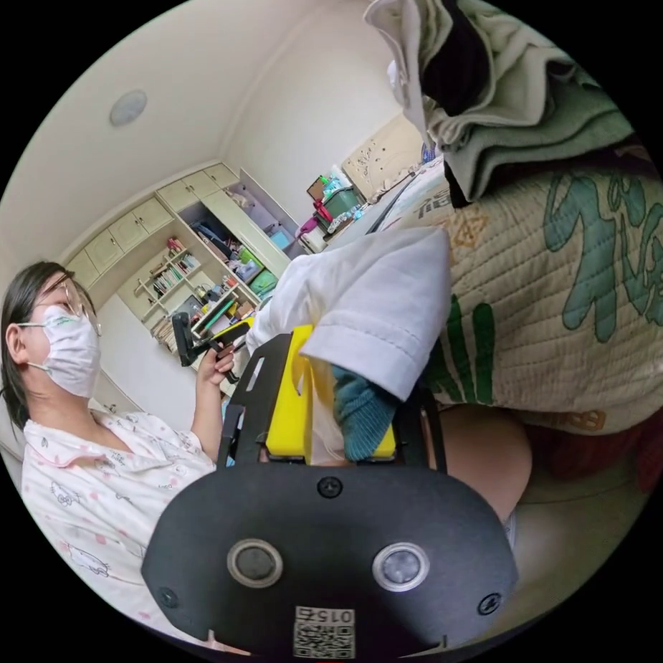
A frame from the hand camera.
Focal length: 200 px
> Taking 20ft as the threshold, is pixel column 218, row 191 beyond it from the camera?
no
> Taking 20ft as the threshold, is pixel column 226, row 182 beyond it from the camera?
no
> Taking 20ft as the threshold, is pixel column 269, row 259 beyond it from the camera?
no
> Taking 3.4ft as the threshold, is pixel column 185, row 212 beyond it from the camera?
yes
> Taking 16ft as the threshold, is pixel column 374, row 166 beyond it from the camera?
no
> Taking 14ft as the threshold, is pixel column 274, row 163 beyond it from the camera?
no
